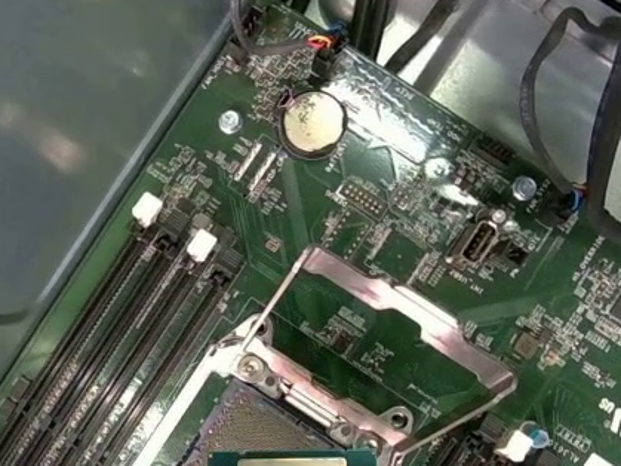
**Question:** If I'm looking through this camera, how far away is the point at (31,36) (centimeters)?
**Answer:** 10.6

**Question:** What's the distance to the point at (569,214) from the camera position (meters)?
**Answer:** 0.194

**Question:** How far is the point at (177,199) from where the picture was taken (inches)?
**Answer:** 7.8

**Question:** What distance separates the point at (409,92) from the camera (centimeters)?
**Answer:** 20.6

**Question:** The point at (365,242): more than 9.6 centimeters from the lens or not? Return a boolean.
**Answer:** true

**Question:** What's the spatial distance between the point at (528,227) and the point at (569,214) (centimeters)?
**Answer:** 1.4

